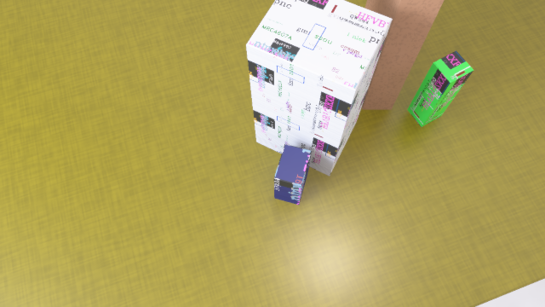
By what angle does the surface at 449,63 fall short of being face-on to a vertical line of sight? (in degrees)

0°

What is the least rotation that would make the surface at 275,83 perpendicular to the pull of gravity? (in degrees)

90°

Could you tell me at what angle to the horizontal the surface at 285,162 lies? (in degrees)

0°

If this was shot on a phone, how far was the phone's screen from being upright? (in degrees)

67°

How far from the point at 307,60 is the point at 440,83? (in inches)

5.8 in

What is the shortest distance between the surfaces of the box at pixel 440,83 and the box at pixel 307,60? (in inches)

2.1 in

